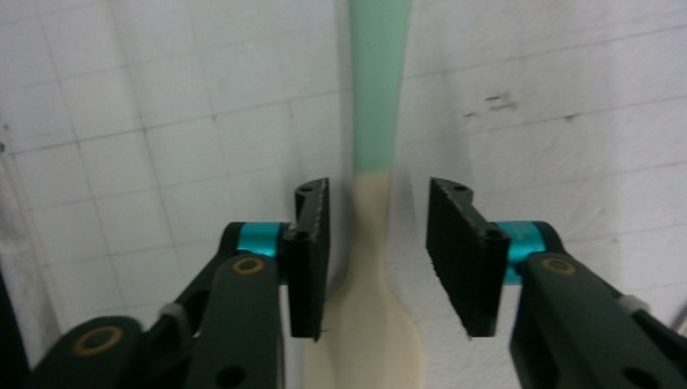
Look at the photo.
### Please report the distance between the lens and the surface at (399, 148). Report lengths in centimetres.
It's about 10.9 cm away.

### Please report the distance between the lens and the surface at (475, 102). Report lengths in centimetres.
It's about 10.5 cm away.

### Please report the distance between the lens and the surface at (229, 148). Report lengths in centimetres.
It's about 11.2 cm away.

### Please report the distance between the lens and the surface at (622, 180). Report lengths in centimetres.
It's about 10.7 cm away.

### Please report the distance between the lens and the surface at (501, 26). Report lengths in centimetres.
It's about 10.2 cm away.

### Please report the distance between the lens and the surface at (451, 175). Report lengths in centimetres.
It's about 11.0 cm away.

